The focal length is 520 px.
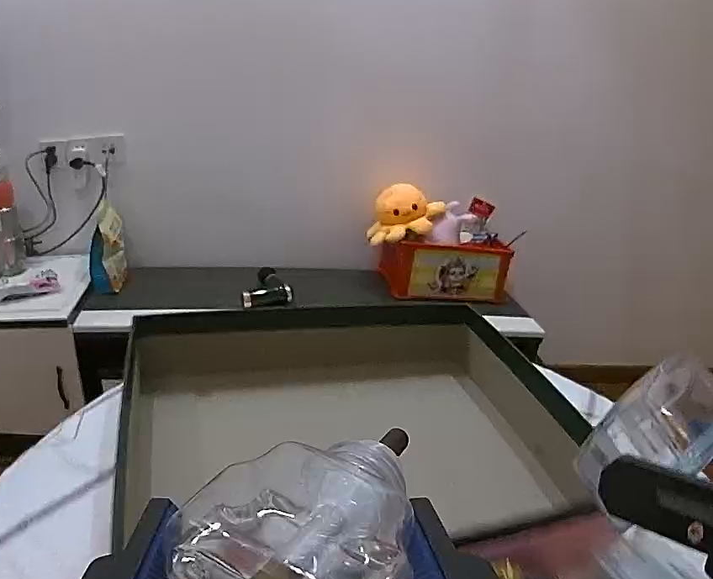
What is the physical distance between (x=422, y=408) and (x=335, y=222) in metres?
1.14

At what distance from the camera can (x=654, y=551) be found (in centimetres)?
24.6

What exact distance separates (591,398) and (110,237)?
1153mm

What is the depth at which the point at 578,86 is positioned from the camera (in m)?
1.46

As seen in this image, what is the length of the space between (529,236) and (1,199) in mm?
1566

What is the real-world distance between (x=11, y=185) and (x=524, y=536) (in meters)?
1.50

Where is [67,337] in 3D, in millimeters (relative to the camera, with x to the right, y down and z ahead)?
(-657, 92, 1052)

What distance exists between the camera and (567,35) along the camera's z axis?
4.556ft

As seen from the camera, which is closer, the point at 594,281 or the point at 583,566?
the point at 583,566

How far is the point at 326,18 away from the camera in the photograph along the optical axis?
1.26 metres

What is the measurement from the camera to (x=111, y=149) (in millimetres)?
1269

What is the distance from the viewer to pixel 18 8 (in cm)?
103.7

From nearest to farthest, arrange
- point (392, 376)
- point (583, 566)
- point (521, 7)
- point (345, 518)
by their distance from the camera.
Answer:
point (345, 518) → point (583, 566) → point (392, 376) → point (521, 7)

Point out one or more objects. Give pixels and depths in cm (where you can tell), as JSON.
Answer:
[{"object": "open storage box", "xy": [340, 404], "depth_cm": 37.9}, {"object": "orange plush", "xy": [403, 211], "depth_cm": 133.0}, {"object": "clear glass bottle", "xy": [298, 564]}]

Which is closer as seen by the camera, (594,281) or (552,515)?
(552,515)

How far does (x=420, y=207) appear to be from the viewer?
133.7cm

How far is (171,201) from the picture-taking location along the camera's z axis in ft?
4.48

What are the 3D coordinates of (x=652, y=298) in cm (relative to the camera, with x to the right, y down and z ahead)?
(119.4, -1.1, 184.4)
